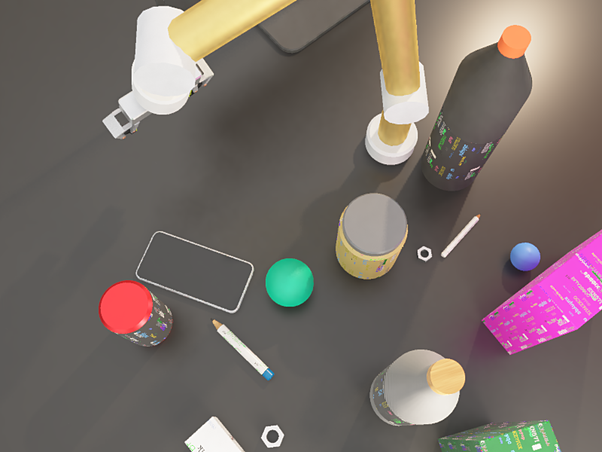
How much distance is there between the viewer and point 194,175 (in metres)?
0.907

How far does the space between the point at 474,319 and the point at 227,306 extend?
0.348 metres

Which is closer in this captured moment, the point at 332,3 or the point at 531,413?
the point at 531,413

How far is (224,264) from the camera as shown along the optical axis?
2.792 ft

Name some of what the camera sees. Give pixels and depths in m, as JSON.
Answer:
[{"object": "bottle", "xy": [417, 389], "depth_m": 0.572}]

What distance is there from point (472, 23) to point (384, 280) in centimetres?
47.4

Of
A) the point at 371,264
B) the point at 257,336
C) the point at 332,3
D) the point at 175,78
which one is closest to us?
the point at 175,78

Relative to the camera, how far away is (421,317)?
831 mm

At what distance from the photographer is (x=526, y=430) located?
0.595 metres

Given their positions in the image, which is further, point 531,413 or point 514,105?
point 531,413

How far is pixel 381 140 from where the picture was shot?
0.882 meters

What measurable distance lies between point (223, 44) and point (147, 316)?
0.339m

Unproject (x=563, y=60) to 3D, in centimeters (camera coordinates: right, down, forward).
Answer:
(43.2, -27.1, 96.7)

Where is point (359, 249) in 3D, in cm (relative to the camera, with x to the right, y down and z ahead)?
(7.3, 3.0, 73.9)

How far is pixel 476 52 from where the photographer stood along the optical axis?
67.7cm

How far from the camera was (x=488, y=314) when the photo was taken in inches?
32.64

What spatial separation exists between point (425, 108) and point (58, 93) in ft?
1.943

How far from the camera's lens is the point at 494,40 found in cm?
98.2
